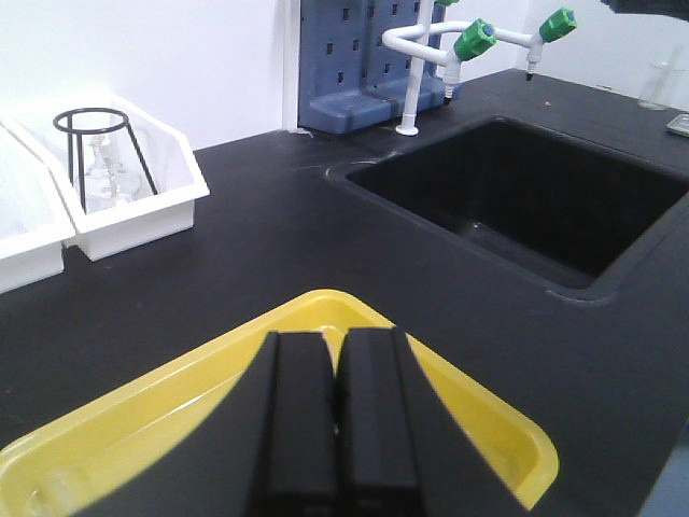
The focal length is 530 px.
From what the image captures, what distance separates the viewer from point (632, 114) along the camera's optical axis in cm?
123.9

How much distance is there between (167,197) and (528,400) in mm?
439

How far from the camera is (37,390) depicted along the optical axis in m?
0.448

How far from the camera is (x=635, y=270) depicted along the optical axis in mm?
681

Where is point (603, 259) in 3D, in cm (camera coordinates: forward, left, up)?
(106.8, -53.4, -4.4)

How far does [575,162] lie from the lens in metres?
1.065

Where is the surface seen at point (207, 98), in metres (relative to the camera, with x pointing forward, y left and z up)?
(0.873, 0.208, 0.227)

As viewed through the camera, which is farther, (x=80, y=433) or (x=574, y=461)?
(x=574, y=461)

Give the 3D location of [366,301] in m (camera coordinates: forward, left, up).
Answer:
(0.588, -0.036, -0.071)

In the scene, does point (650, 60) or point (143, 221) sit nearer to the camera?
point (143, 221)

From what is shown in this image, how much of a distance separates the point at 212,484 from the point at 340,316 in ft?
1.546

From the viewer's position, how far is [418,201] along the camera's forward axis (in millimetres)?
1060

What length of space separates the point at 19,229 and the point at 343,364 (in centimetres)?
64.6

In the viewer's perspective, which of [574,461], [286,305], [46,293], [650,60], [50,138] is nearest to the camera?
[574,461]

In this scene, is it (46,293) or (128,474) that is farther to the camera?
(46,293)

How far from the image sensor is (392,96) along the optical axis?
1.070m

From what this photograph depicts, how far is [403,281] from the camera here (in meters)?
0.624

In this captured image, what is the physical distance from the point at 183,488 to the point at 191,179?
612mm

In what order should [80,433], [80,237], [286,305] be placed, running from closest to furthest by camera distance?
[80,433] < [286,305] < [80,237]

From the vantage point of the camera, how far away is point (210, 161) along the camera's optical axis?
0.862 m

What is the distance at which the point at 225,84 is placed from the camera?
885 mm

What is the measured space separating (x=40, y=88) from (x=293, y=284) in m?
0.425

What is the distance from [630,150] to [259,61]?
722 millimetres
